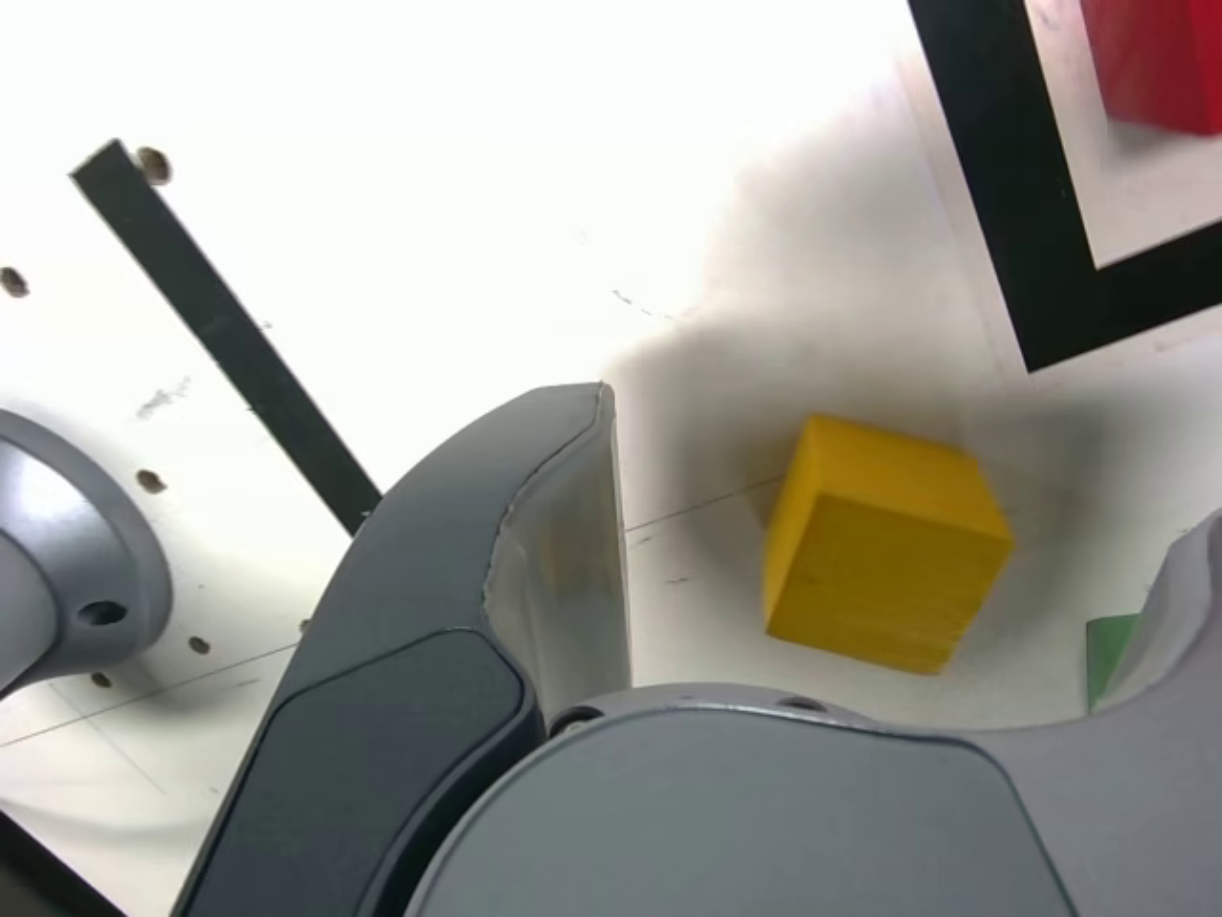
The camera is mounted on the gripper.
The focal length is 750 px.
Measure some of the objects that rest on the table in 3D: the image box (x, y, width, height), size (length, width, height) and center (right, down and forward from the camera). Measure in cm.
- yellow cube: [764, 416, 248, 258]; [4.1, 3.8, 4.1]; [6.0, 1.7, 17.4] cm

